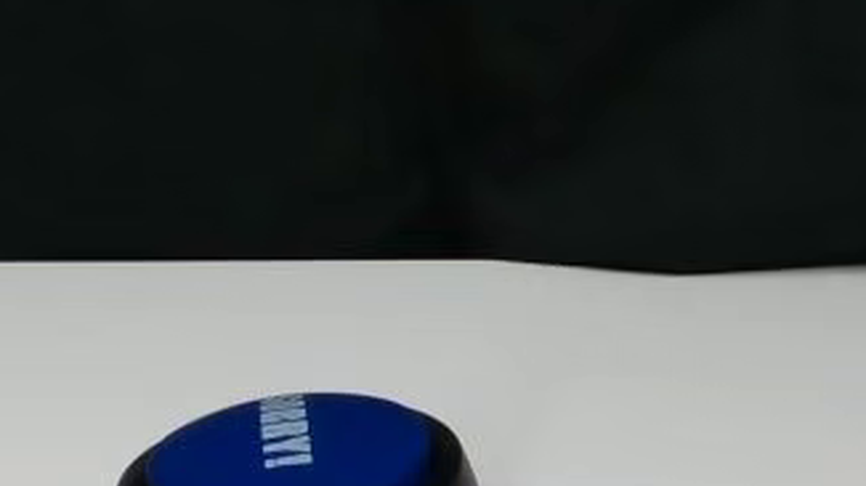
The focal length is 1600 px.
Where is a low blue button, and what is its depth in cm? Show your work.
Position in the image: (274, 468)
Edges: (146, 482), (429, 451)
Apparent size = sqrt((429 - 146)^2 + (482 - 451)^2) = 285 px
Physical size: about 6.2 cm
Distance from the camera = focal length * physical size / apparent size = 1600 * 6.2 / 285 = 34.8 cm
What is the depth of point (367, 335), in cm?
53.4
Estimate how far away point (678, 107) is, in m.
0.55
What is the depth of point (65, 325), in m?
0.56
